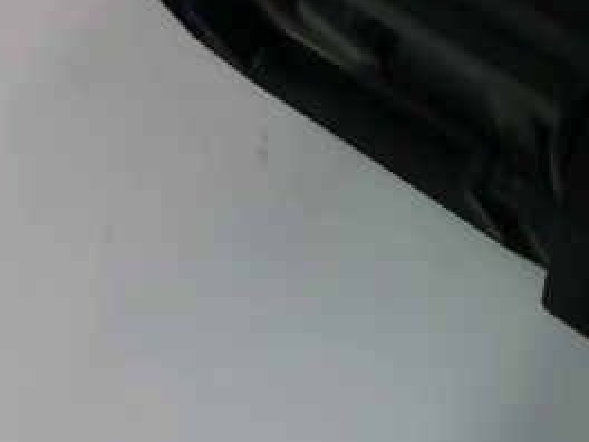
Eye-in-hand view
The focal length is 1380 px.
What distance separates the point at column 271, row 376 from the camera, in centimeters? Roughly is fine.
About 34 centimeters.
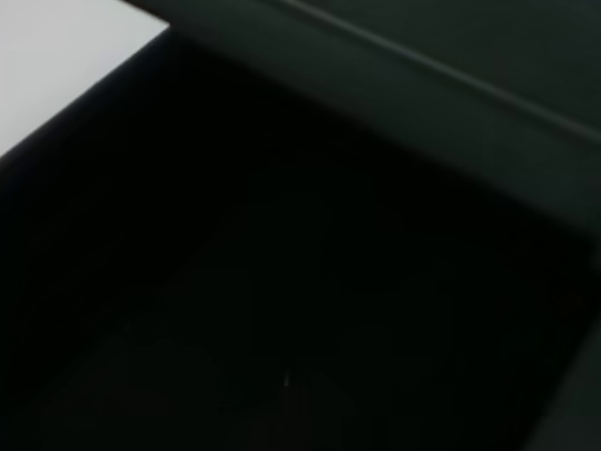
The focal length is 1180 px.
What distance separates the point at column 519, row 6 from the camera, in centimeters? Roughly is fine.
About 10 centimeters.
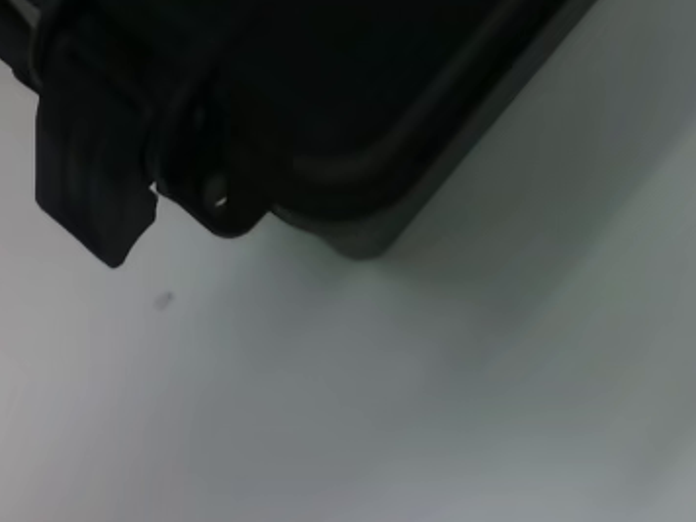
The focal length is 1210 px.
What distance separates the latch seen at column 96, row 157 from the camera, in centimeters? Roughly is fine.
About 22 centimeters.
